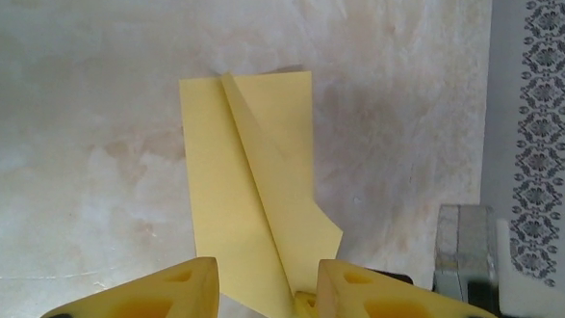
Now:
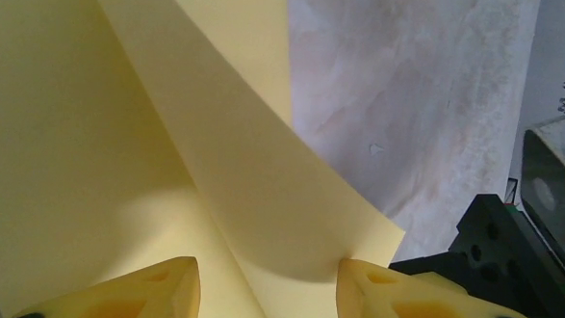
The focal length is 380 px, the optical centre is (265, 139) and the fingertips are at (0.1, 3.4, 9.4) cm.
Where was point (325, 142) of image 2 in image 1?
[326, 189]
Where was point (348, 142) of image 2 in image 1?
[340, 192]
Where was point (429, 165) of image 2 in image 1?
[398, 222]
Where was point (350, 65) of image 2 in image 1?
[341, 144]
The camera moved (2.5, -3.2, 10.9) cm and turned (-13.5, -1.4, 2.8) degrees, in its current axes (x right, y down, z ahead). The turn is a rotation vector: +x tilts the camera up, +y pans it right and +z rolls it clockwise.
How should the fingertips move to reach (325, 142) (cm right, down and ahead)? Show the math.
In image 1: (326, 189)
Lens distortion: small
Corrected for the turn = (326, 189) rotated by (13.5, 1.4, -2.8) degrees = (336, 96)
Shift in y = 96 - 142 = -46 px
Pixels from centre = 96 - 139 = -43 px
Depth = (focal length · move down - pixels from centre · move ahead) / shift = (380 · (-3.2) - (-43) · 10.9) / (-46) = (-1216 - (-468.7)) / (-46) = -747.3 / (-46) = 16.2 cm
Right of the camera = (x - centre x) · depth / focal length = (325 - 265) · 16.2 / 380 = 2.6 cm
Down from the camera = (y - centre y) · depth / focal length = (142 - 139) · 16.2 / 380 = 0.1 cm
From the fingertips = (right, down, depth) - fingertips = (2.6, 0.1, 16.2) - (0.1, 3.4, 9.4) = (2.5, -3.3, 6.8) cm
Between the fingers? no
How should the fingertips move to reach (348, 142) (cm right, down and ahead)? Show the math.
In image 1: (340, 192)
Lens distortion: small
Corrected for the turn = (340, 192) rotated by (13.5, 1.4, -2.8) degrees = (350, 98)
Shift in y = 98 - 142 = -44 px
Pixels from centre = 98 - 139 = -41 px
Depth = (focal length · move down - pixels from centre · move ahead) / shift = (380 · (-3.2) - (-41) · 10.9) / (-44) = (-1216 - (-446.9)) / (-44) = -769.1 / (-44) = 17.5 cm
Right of the camera = (x - centre x) · depth / focal length = (348 - 265) · 17.5 / 380 = 3.8 cm
Down from the camera = (y - centre y) · depth / focal length = (142 - 139) · 17.5 / 380 = 0.1 cm
From the fingertips = (right, down, depth) - fingertips = (3.8, 0.1, 17.5) - (0.1, 3.4, 9.4) = (3.7, -3.3, 8.1) cm
Between the fingers? no
